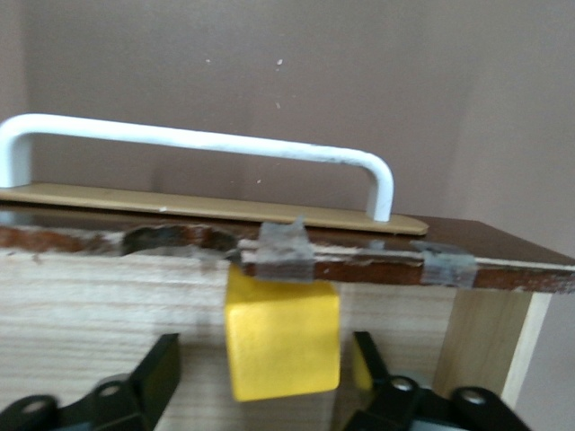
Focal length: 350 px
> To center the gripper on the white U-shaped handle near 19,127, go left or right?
Hmm, left.
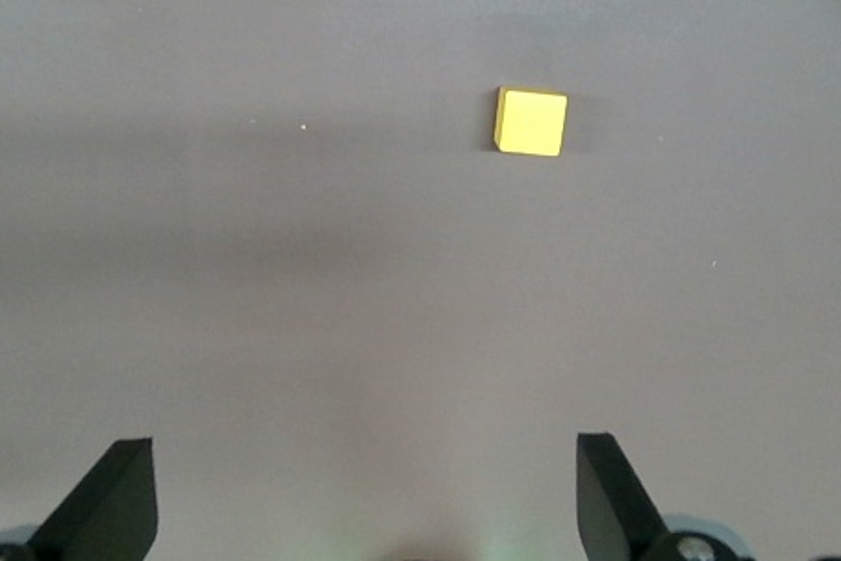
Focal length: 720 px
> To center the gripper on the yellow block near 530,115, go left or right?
Hmm, right.
